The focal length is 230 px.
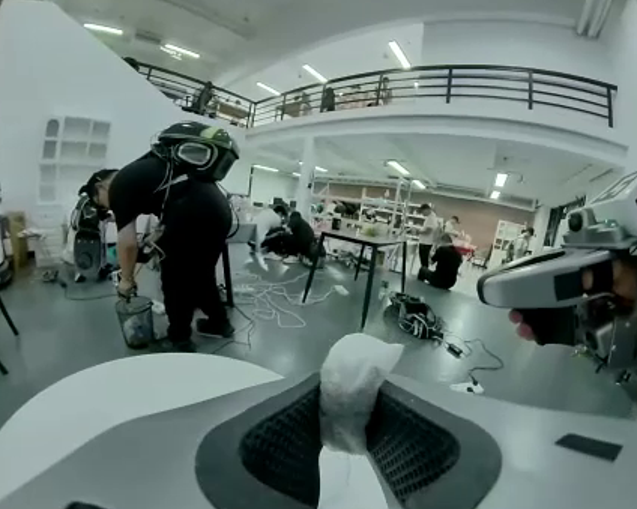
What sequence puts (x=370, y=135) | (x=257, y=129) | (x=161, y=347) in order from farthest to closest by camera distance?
(x=257, y=129)
(x=370, y=135)
(x=161, y=347)

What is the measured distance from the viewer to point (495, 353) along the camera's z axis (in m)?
1.820

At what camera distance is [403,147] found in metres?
5.085

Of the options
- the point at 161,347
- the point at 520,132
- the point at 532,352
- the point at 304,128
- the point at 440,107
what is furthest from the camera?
the point at 304,128

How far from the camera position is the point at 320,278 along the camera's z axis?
377.4 centimetres

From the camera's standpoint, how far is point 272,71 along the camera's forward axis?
7.820 m

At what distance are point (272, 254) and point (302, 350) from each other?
130.21 inches

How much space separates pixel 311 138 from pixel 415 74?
291.6cm

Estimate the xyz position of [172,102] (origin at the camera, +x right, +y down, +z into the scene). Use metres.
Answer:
(-3.121, -3.171, 3.899)

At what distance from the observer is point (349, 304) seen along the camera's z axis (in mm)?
2855

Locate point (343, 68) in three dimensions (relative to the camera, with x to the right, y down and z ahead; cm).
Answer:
(78.9, -712.3, 726.6)

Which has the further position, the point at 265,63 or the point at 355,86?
the point at 265,63

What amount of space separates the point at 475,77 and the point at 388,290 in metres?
4.633

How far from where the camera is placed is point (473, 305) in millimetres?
3163

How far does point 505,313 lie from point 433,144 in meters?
3.723

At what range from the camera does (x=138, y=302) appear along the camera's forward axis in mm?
1530

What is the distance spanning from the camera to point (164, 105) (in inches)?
148.16

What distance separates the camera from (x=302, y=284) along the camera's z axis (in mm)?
3422

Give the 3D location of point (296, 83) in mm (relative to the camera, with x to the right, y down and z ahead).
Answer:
(-1085, -7480, 8663)

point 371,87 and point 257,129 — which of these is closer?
point 371,87

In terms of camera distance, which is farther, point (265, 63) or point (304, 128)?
point (265, 63)

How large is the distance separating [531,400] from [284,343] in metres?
2.121

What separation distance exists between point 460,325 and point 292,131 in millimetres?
5976
